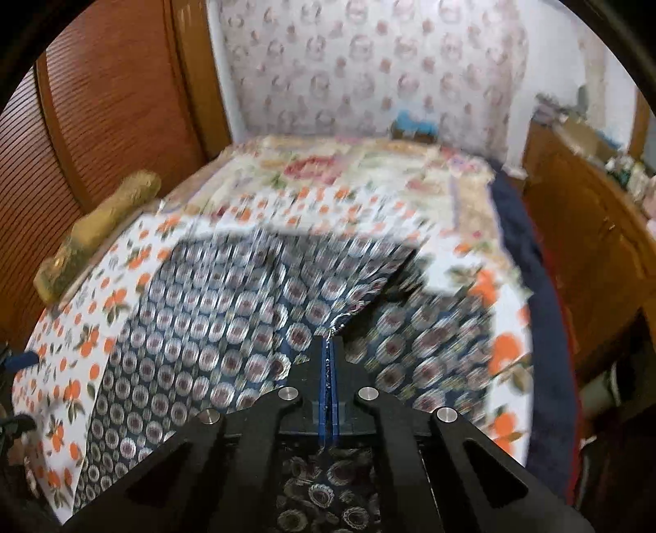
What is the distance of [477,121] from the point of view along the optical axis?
4.197ft

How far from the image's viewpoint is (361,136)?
1654 mm

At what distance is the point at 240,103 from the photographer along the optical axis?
1.655 m

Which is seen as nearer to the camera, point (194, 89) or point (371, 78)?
point (194, 89)

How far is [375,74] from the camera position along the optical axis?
128.8 centimetres

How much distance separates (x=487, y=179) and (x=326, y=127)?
4.213 feet

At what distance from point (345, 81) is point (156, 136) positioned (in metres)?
1.291

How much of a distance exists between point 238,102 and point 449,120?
1617 millimetres

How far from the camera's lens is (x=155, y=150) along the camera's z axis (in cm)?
78.2

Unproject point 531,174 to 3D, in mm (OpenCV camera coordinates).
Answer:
(1461, -764, 1269)

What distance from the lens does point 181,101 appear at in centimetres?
81.3

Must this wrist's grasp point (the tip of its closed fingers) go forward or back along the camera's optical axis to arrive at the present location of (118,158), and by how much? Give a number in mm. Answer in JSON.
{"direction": "forward", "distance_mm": 488}

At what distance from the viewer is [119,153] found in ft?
2.020

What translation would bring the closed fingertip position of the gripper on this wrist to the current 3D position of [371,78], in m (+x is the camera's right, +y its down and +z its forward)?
(0.313, -1.397, 1.188)

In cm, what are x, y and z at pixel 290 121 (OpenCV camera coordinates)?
(-26.3, -123.6, 170.3)

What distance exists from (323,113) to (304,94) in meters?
0.215

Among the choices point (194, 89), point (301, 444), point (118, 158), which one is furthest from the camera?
point (194, 89)

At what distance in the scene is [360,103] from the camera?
4.836 ft

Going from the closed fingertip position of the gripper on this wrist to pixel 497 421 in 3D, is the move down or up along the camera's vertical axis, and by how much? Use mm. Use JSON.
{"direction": "down", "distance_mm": 75}

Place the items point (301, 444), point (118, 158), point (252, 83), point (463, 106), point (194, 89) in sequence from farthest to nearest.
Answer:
point (252, 83) > point (463, 106) > point (194, 89) > point (118, 158) > point (301, 444)

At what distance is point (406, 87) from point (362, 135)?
0.498m

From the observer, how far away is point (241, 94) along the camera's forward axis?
1.588 meters

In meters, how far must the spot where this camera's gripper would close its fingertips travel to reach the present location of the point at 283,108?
2.052

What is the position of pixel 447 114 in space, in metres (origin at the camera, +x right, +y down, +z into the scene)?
(0.831, -1.133, 1.328)

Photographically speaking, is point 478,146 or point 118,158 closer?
point 118,158

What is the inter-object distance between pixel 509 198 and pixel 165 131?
141.0 cm
